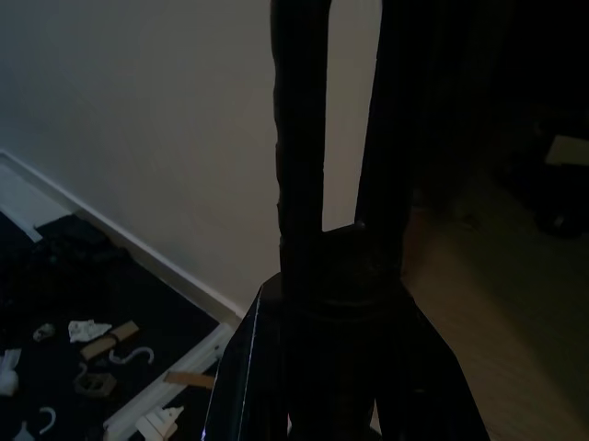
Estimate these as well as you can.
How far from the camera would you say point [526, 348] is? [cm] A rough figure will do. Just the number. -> 94
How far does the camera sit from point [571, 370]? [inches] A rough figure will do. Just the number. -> 35
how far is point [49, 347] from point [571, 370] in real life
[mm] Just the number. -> 1280
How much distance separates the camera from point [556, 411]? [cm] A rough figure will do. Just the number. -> 83
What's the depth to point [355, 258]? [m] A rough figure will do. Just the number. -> 0.07
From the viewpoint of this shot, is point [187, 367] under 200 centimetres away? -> yes
